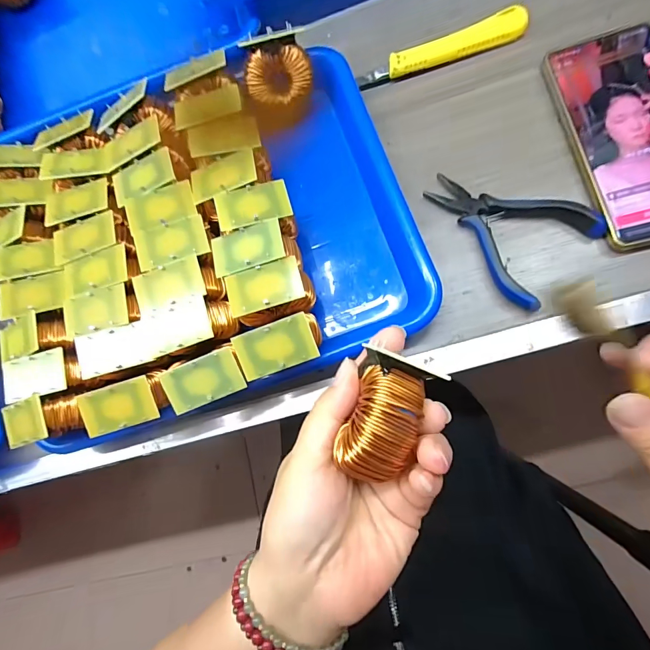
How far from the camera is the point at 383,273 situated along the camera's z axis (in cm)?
30.2

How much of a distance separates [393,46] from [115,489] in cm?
154.5

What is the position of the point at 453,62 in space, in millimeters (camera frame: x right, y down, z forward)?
(104, -214, 329)

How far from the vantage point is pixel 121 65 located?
14.97 inches

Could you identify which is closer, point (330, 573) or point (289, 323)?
point (330, 573)

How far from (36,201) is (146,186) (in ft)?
0.311

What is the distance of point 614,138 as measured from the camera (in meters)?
0.291

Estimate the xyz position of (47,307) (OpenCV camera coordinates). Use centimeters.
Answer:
(-20.2, -1.2, 26.9)

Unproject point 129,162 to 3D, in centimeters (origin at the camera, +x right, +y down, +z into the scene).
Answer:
(-14.7, -12.1, 28.6)

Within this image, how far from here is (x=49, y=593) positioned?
1213mm

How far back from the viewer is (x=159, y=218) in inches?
10.77

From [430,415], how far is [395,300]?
0.145 m

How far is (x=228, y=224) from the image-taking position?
26.2 centimetres

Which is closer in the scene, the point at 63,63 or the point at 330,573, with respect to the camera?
the point at 330,573

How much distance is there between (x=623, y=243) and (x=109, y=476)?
1.557 meters

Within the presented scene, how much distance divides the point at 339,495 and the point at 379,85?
328 millimetres

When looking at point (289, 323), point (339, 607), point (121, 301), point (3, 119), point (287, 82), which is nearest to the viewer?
point (339, 607)

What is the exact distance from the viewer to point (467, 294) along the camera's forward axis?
294 mm

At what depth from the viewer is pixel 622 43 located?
305mm

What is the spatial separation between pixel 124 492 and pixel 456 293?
1.511 metres

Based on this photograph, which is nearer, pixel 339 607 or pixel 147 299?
pixel 339 607

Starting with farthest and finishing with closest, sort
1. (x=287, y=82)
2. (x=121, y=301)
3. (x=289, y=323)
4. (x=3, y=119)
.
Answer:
(x=3, y=119) > (x=287, y=82) > (x=121, y=301) > (x=289, y=323)

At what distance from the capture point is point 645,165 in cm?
28.5
